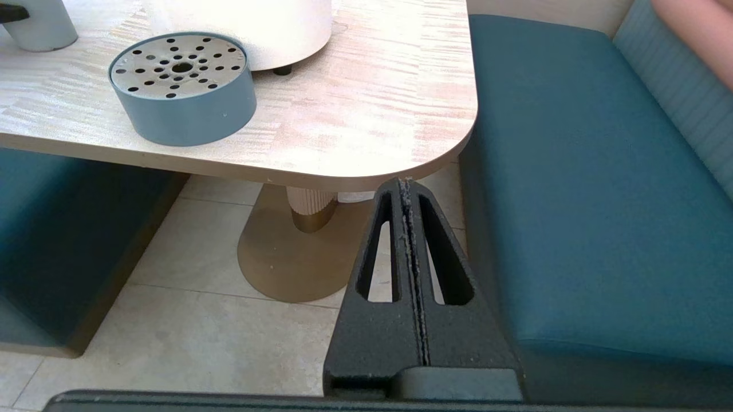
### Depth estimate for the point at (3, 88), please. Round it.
37 cm

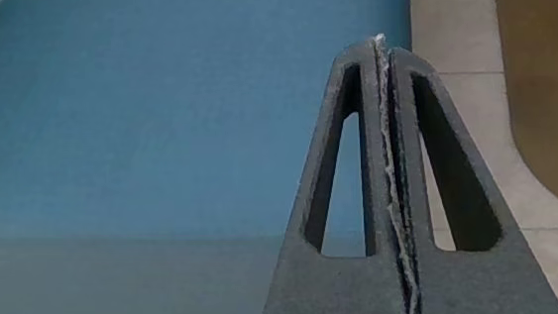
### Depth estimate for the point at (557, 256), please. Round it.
95 cm

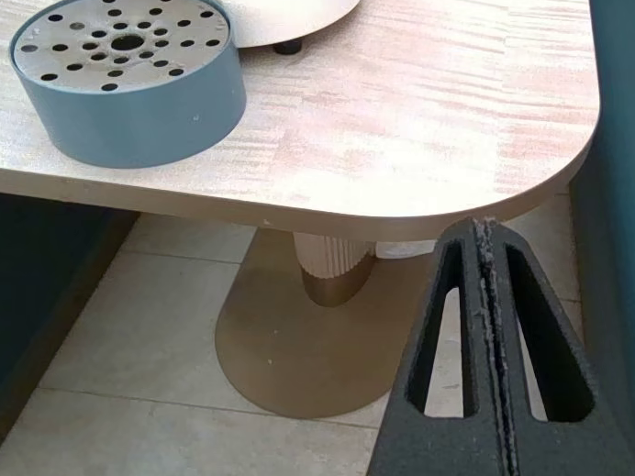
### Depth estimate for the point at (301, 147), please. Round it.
36 cm

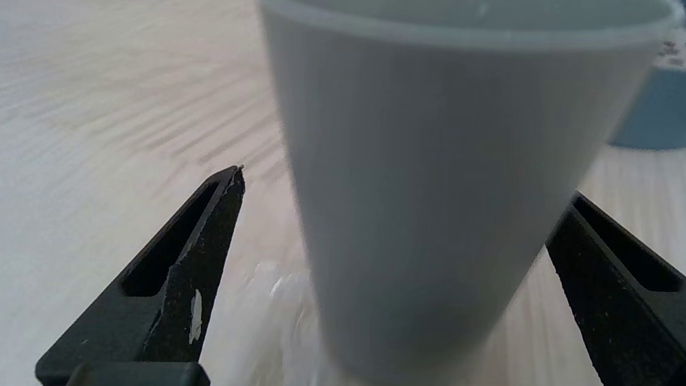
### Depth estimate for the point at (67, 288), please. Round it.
15 cm

